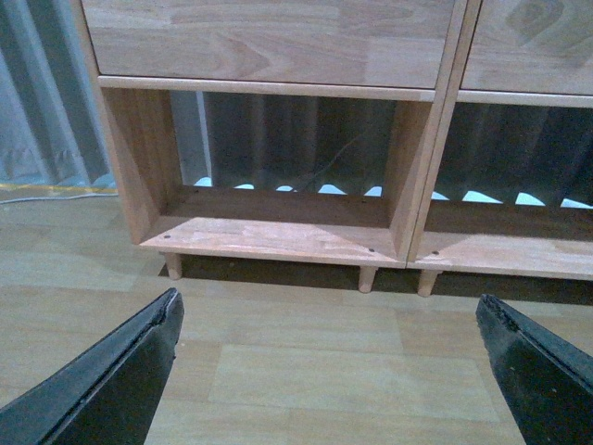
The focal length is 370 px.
### Which has the lower depth value, the surface at (240,277) or the pale plank floor at (306,371)? Answer in JSON.
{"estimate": "pale plank floor at (306,371)"}

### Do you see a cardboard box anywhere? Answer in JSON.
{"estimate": false}

